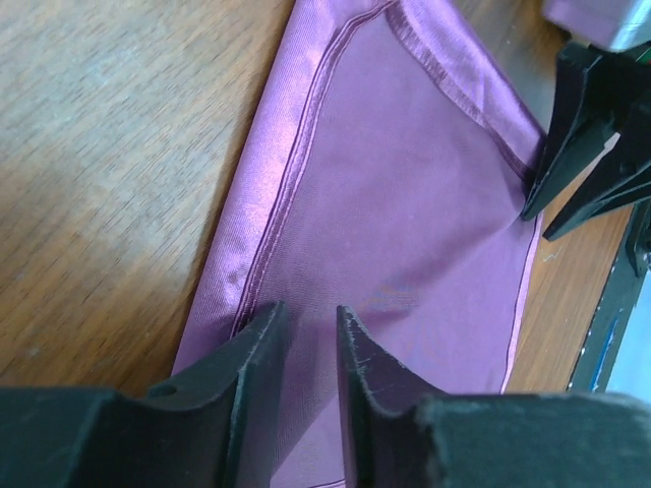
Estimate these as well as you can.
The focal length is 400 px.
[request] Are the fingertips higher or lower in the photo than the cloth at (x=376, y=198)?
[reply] lower
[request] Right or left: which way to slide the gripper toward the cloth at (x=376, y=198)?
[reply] right
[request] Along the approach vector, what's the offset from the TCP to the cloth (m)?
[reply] approx. 0.059 m
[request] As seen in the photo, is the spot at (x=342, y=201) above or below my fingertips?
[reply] above
